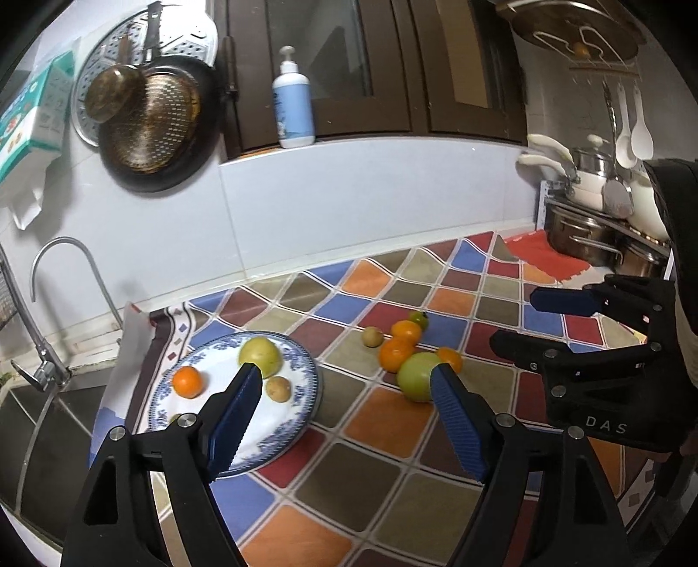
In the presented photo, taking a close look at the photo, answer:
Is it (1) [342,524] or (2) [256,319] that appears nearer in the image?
(1) [342,524]

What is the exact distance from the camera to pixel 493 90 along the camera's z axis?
1.491 feet

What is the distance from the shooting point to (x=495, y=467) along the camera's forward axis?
5.3cm

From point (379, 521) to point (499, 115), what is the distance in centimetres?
80.9

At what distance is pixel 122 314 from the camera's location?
394 mm

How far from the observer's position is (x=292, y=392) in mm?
273

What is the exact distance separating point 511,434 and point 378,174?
0.448 meters

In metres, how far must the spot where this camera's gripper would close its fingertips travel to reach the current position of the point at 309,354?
0.192

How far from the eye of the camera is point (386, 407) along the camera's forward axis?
253mm

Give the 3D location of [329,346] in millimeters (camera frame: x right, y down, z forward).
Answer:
(-22, 64, 343)

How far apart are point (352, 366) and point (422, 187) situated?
357 millimetres

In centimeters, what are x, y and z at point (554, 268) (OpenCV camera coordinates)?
(45.0, -6.0, 44.8)

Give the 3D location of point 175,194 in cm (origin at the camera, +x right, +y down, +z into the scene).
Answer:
(-27.4, -16.4, 34.5)

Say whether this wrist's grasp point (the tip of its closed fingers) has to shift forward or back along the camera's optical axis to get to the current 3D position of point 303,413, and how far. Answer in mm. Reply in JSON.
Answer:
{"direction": "forward", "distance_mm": 111}

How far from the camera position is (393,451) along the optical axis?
208 millimetres

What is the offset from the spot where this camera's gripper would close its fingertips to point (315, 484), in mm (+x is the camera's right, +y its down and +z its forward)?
(-26, 125, 56)

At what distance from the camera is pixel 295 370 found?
0.299 metres

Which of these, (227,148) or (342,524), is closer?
(342,524)

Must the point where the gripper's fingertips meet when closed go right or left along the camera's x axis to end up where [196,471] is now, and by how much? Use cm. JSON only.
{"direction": "left", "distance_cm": 3.9}

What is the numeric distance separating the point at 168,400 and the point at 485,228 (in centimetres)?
67.5

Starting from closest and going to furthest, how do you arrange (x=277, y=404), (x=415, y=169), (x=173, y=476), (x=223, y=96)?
1. (x=173, y=476)
2. (x=277, y=404)
3. (x=223, y=96)
4. (x=415, y=169)

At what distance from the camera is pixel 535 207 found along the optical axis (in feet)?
1.877

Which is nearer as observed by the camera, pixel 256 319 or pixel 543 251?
pixel 256 319

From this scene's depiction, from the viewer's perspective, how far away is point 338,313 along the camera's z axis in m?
0.408

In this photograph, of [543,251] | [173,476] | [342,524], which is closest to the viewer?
[173,476]

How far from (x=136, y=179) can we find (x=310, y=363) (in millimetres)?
378

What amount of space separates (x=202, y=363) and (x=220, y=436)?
302 millimetres
